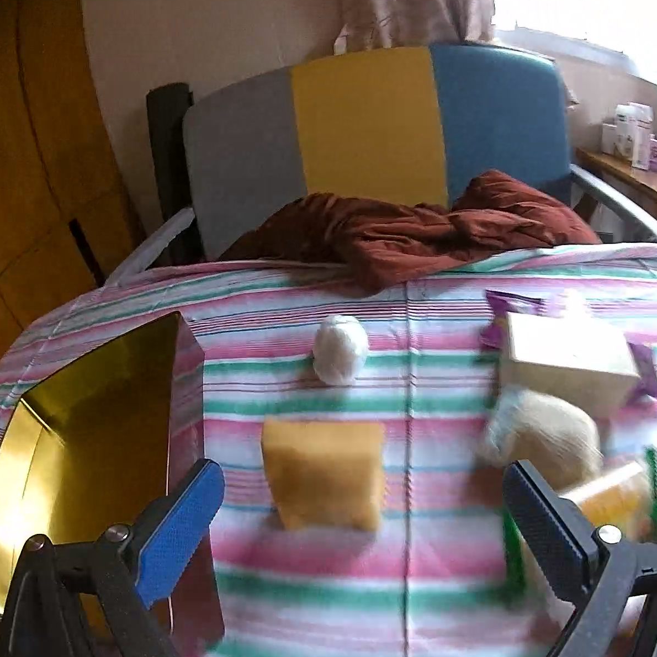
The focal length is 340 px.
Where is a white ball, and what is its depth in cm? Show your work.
Location: (341, 347)
Edges: (340, 314), (340, 386)
Apparent size = 386 - 314 = 72 px
Actual size ≈ 5.6 cm
Distance = focal length × actual size / apparent size = 340 × 5.6 / 72 = 26.4 cm
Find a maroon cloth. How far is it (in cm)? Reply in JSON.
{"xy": [414, 229], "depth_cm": 35.5}
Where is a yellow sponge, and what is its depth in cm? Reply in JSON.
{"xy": [323, 471], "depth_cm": 14.6}
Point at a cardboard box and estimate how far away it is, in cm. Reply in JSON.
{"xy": [568, 361], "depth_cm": 19.1}
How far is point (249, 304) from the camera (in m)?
0.371
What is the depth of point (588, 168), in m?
0.847
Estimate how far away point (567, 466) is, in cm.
15.8
